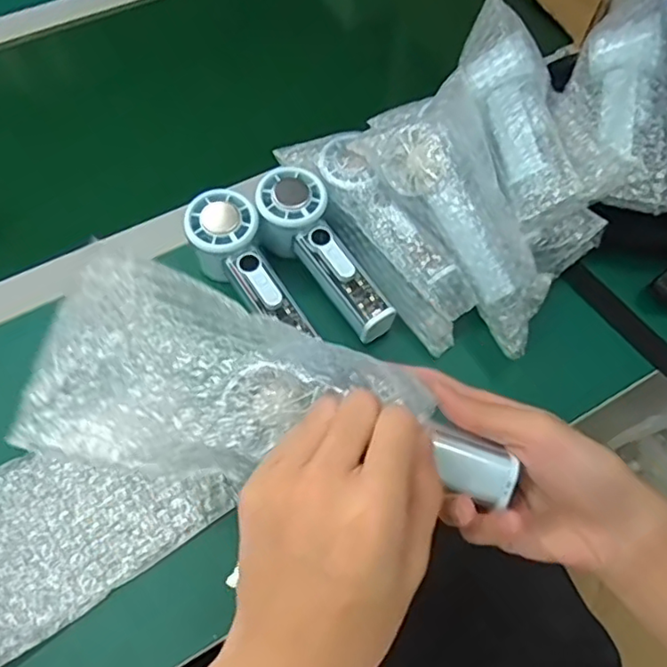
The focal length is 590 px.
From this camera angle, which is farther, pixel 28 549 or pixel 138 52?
pixel 138 52

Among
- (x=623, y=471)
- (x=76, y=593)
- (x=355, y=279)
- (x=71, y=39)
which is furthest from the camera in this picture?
(x=71, y=39)

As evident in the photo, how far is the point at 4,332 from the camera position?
20.41 inches

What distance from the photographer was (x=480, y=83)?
0.505 m

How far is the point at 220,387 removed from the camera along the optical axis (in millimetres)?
295

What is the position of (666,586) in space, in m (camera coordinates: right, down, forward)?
(0.169, 0.128, 0.300)

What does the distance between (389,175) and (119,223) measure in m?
0.496

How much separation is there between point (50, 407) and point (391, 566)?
0.194 metres

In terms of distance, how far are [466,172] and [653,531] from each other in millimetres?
270

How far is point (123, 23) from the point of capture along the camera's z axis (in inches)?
28.38

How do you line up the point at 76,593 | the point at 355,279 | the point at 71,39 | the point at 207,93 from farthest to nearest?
1. the point at 207,93
2. the point at 71,39
3. the point at 355,279
4. the point at 76,593

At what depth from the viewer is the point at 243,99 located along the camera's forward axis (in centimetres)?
80.9

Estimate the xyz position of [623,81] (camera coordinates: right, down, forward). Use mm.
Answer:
(241, -209, 492)

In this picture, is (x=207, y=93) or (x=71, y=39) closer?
(x=71, y=39)

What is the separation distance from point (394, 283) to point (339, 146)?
12.5cm

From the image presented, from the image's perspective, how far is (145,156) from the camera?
0.809 meters

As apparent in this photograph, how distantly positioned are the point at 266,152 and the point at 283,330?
593mm

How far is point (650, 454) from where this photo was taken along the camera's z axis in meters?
0.713

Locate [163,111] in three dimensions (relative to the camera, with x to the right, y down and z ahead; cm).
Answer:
(-22.7, -29.6, 79.1)

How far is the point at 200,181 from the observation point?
0.850m

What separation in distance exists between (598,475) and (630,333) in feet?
0.805

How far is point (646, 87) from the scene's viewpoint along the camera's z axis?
0.485 metres
